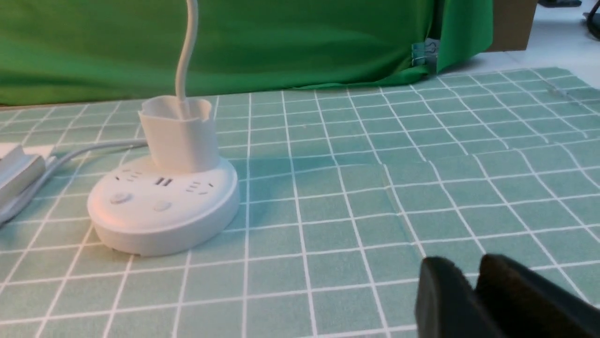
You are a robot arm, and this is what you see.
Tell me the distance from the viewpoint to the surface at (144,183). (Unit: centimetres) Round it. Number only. 39
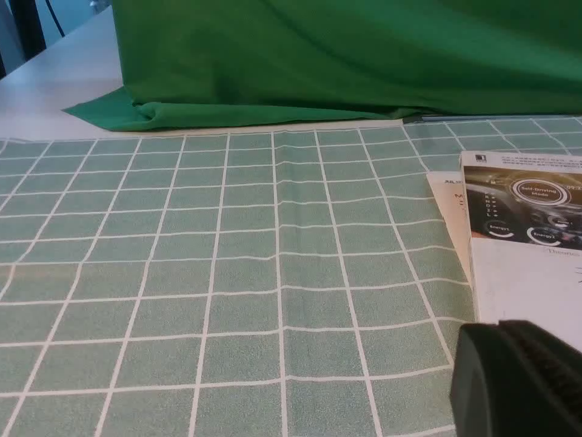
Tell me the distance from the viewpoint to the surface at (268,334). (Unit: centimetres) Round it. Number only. 33
